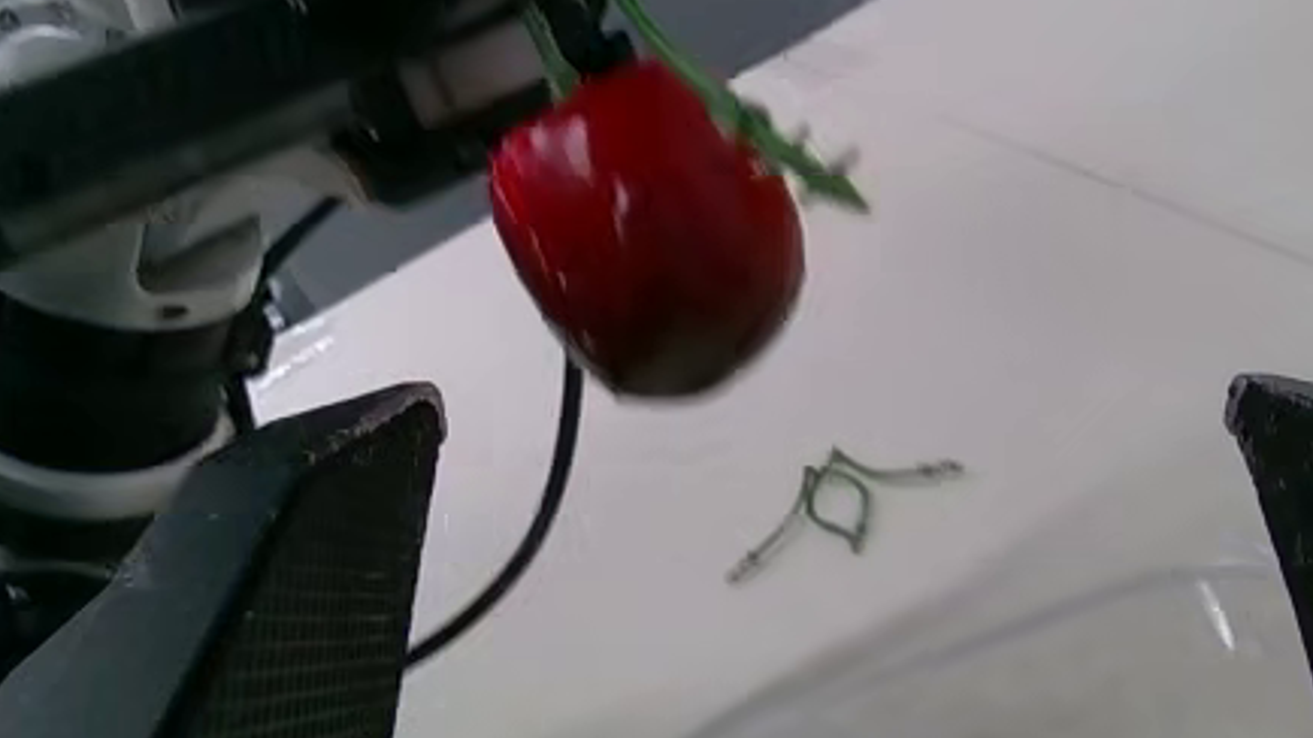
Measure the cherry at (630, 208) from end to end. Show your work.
Actual size ≈ 2.9 cm
Endpoints: (550, 108), (751, 359)
Size in the image = √((751 − 550)² + (359 − 108)²) = 322 px
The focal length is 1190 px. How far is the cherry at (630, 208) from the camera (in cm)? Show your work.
Distance = focal length × actual size ÷ size in the image = 1190 × 2.9 ÷ 322 = 10.7 cm
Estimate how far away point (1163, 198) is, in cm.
44.7
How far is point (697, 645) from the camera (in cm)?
35.8
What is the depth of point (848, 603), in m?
0.346
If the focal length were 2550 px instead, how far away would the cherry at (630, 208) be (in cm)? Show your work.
Distance = focal length × actual size ÷ size in the image = 2550 × 2.9 ÷ 322 = 23.0 cm
